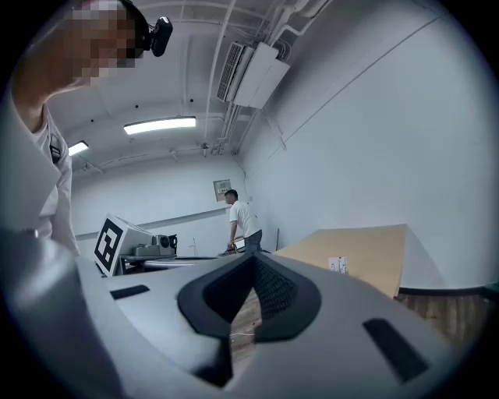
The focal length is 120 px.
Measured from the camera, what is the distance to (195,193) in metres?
2.728

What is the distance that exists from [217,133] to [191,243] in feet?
9.047

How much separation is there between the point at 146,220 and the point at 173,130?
7.052ft

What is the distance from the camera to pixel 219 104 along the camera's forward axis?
1905mm

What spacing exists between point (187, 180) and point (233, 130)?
1.651 meters

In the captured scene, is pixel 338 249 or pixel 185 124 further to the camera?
pixel 185 124

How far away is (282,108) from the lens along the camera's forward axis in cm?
153.3

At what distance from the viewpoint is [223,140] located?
8.634ft

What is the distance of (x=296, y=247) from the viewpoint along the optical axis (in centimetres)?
104.5

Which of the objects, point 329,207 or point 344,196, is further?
point 329,207

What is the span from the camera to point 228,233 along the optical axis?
9.641 feet

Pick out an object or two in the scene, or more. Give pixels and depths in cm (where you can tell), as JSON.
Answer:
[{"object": "person", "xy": [242, 222]}, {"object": "framed sign", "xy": [222, 189], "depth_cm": 299.4}, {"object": "ceiling light", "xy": [160, 126], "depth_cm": 139.2}, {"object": "white wall", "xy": [374, 141]}, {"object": "air conditioner", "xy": [261, 74]}, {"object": "small card holder", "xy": [337, 265], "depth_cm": 46.9}]

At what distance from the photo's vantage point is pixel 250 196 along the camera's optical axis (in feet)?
10.349

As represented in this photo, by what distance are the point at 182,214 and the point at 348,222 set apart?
10.108ft

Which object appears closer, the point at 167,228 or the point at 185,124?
the point at 185,124

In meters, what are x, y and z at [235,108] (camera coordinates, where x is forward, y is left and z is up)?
(1.853, 0.299, 1.626)

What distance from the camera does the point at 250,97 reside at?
142.2 centimetres

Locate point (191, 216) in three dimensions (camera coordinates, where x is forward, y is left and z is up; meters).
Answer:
(2.672, 1.482, -0.463)
